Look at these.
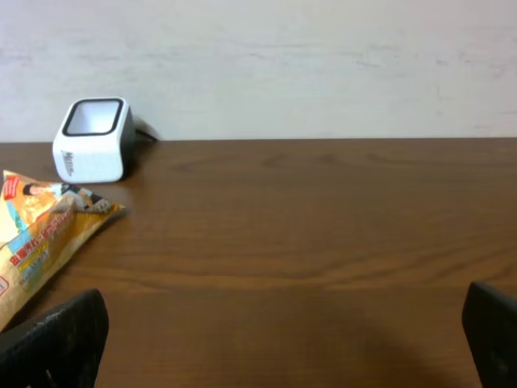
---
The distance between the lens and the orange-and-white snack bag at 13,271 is 28.6 cm.
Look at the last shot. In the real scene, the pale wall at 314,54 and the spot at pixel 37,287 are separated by 47.1 cm, point to point.
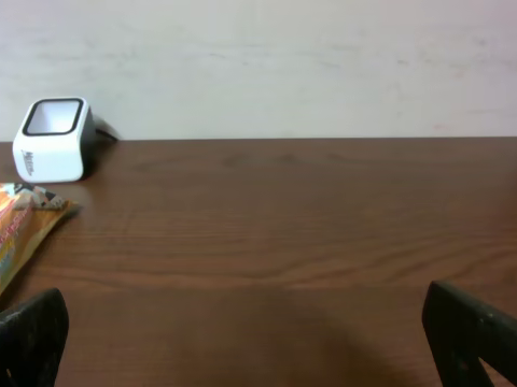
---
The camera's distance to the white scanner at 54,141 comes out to 44.8 cm.
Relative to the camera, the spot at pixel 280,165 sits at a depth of 53.2 cm.
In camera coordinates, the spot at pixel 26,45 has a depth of 51.4 cm.
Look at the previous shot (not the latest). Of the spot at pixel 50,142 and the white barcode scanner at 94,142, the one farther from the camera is the spot at pixel 50,142.
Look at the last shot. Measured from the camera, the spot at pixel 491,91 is 60.7 cm away.
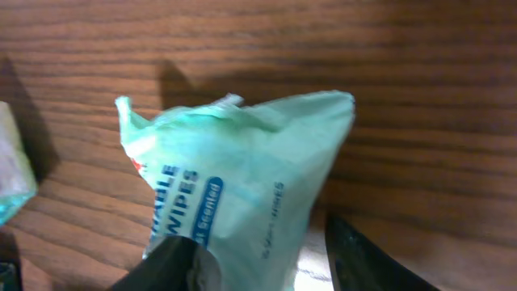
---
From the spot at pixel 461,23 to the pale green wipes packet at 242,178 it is 8.2 cm.
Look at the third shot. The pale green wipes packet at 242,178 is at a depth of 7.4 cm.
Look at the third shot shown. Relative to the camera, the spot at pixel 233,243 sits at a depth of 7.1 cm.
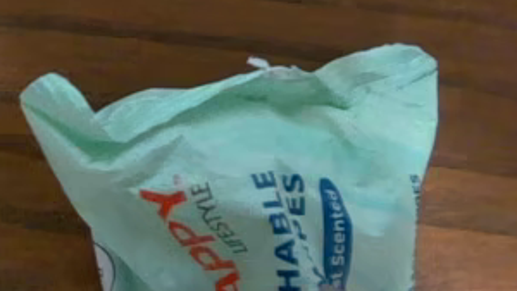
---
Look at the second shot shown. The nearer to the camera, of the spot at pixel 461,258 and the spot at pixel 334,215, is the spot at pixel 461,258.
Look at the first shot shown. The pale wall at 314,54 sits 54.3 cm from the camera.
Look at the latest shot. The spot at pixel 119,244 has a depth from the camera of 9.7 cm.
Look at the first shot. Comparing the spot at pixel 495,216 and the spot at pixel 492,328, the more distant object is the spot at pixel 495,216.
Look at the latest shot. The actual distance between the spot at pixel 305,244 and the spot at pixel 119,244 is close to 3.3 cm.
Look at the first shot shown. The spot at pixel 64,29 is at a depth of 54.0 cm.
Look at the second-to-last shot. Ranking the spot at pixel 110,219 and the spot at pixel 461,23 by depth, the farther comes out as the spot at pixel 110,219.
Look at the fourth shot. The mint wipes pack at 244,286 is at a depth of 9.4 cm.
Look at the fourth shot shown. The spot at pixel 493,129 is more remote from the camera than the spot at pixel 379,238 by 3.0 cm.
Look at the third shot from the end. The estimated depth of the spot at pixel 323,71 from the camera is 56.9 cm.
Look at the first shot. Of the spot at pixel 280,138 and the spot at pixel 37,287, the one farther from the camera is the spot at pixel 280,138.
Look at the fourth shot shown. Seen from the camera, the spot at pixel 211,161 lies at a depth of 9.8 cm.
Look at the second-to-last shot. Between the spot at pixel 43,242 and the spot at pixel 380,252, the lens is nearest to the spot at pixel 380,252.
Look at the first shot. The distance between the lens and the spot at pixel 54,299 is 32.2 cm.
